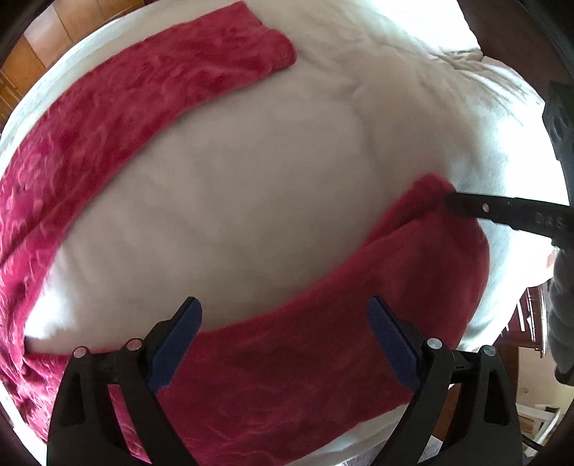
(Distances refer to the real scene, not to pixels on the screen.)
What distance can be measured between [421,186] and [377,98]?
0.352ft

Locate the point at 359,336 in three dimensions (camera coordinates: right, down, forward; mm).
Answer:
(54, 74, 145)

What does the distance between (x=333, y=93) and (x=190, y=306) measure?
232 millimetres

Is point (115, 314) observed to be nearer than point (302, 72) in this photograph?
Yes

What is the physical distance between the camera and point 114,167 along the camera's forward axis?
0.154 m

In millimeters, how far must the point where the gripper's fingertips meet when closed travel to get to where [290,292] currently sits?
32

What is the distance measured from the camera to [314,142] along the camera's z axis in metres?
0.185

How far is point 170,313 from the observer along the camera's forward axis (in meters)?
0.149

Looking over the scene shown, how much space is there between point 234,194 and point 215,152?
4.3 cm

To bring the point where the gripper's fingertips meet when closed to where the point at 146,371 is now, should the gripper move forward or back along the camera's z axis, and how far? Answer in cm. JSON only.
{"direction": "back", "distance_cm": 7.4}

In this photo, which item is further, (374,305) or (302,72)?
(302,72)

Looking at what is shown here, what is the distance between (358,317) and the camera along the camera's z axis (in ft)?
0.483

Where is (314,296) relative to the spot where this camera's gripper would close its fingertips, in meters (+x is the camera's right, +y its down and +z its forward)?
(0.020, 0.007, 0.021)

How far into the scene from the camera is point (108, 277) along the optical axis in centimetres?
14.5

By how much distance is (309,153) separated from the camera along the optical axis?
182 millimetres

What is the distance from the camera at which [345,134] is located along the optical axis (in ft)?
0.624

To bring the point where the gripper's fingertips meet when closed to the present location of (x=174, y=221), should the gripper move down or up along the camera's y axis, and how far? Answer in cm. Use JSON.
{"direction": "up", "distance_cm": 4.7}

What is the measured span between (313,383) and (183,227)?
156 mm

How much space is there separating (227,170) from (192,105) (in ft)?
0.265

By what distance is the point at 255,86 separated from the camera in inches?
7.38

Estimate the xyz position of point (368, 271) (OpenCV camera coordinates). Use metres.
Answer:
(0.059, 0.025, 0.151)

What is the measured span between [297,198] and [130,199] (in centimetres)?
14.6

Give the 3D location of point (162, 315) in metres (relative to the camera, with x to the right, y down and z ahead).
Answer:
(-0.098, 0.062, 0.148)

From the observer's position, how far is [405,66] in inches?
6.55
